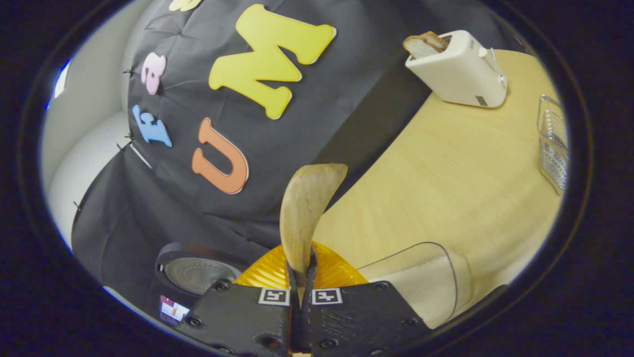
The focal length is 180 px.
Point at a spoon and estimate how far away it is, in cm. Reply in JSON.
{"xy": [307, 208], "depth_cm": 9.7}
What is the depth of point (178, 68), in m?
0.464
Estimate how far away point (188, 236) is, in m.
0.846
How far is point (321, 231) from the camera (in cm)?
65.4
